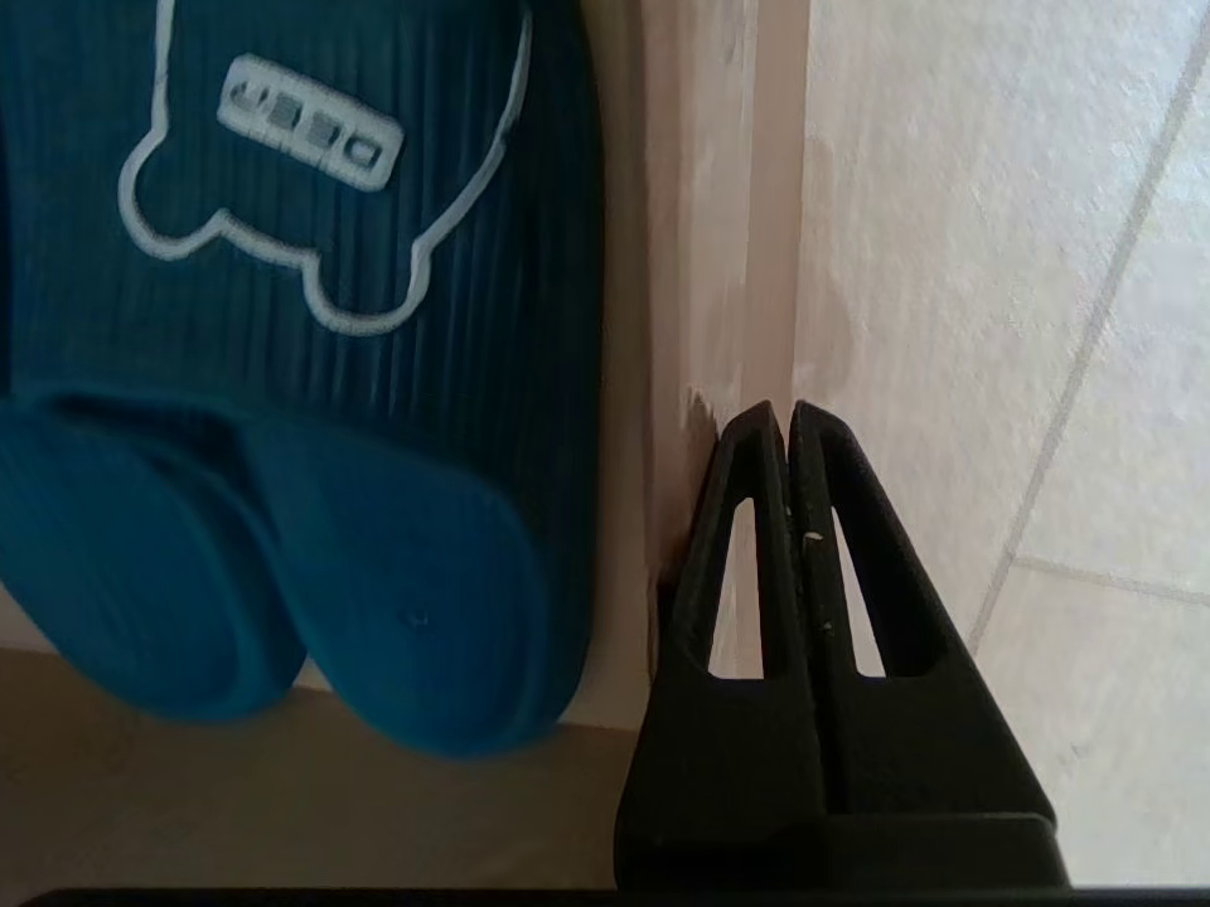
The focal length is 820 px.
Prompt: How much jaw opening does the white sticker seen at x=285, y=111 require? Answer in metres.
Response: That'd be about 0.015 meters.

Prompt: Work out how long the white sticker seen at x=285, y=111 is. Answer in metres.
Response: It measures roughly 0.034 meters.

